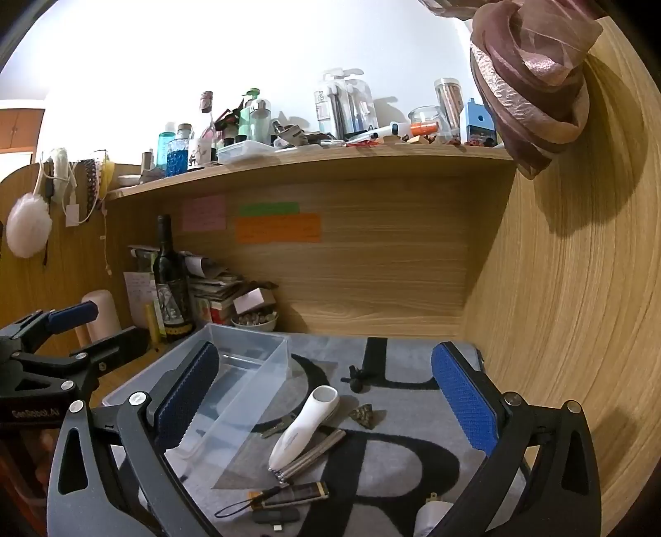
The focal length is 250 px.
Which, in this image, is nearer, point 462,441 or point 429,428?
point 462,441

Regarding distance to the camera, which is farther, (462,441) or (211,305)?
(211,305)

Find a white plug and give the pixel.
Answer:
[433,514]

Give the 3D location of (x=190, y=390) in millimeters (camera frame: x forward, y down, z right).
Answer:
(79, 44, -50)

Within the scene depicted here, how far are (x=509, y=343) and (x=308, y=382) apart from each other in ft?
1.03

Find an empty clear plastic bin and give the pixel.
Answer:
[248, 372]

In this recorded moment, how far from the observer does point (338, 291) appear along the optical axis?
22.10 inches

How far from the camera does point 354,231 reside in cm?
52.3

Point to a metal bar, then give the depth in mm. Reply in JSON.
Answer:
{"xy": [314, 452], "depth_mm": 237}

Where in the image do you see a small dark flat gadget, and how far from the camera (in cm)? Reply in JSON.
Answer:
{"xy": [296, 493], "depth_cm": 18.3}

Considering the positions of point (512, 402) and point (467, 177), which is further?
point (467, 177)

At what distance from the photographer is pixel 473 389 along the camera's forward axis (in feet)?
0.23

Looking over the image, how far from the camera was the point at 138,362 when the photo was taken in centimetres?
41.1

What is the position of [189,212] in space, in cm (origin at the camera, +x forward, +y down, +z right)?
(59.7, -16.3, -35.9)

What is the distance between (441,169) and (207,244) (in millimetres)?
557

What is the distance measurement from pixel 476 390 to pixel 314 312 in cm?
52.3

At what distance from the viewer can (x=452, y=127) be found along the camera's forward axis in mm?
361

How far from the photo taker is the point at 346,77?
411 mm

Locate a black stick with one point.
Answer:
[276,515]

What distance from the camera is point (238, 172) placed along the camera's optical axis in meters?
0.33

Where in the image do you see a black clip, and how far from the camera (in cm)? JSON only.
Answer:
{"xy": [358, 377], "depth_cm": 39.2}

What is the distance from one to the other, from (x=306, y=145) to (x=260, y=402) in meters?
0.35

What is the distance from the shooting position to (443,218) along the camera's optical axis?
0.47 m
